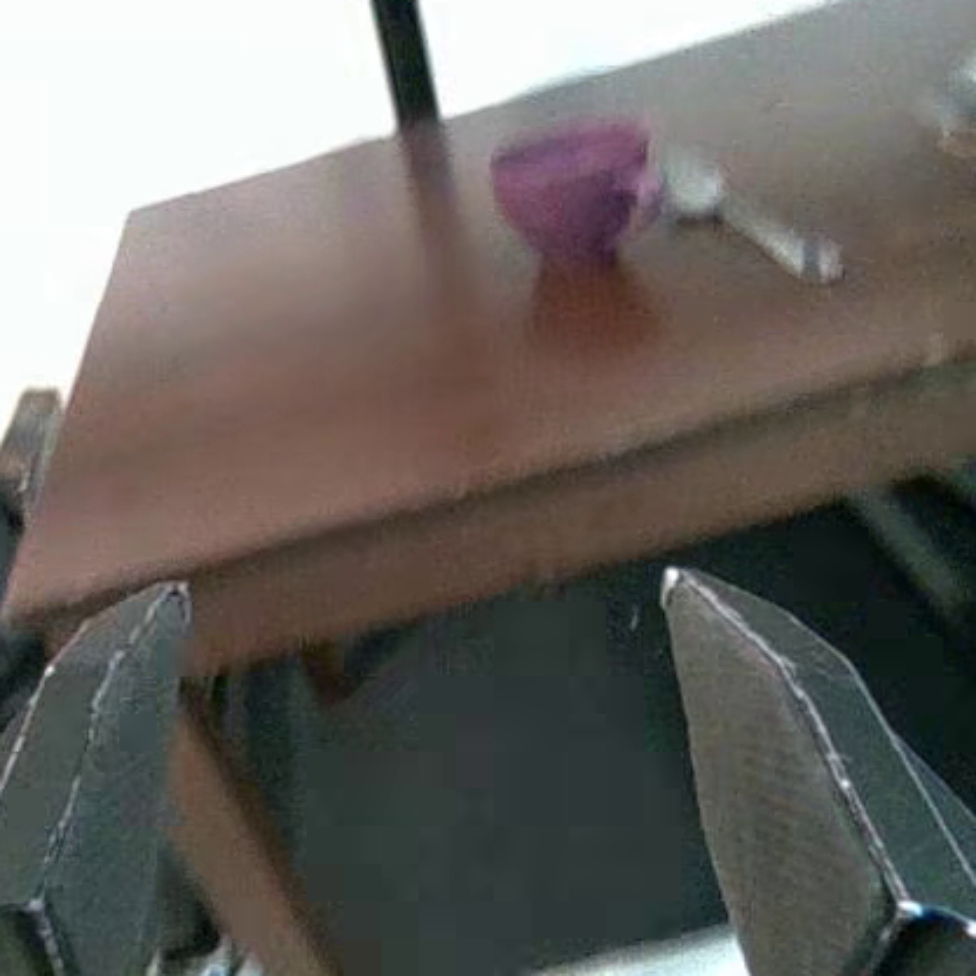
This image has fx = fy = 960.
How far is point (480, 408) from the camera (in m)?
0.474
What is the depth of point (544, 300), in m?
0.548
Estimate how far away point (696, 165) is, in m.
0.622
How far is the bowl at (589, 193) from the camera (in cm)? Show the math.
Physical size: about 9.0 cm
Opposite edges: (504, 214), (659, 176)
Size in pixels = sqrt((659 - 504)^2 + (214 - 176)^2) = 160 px
Distance from the camera = focal length * physical size / size in pixels = 960 * 9.0 / 160 = 54.0 cm
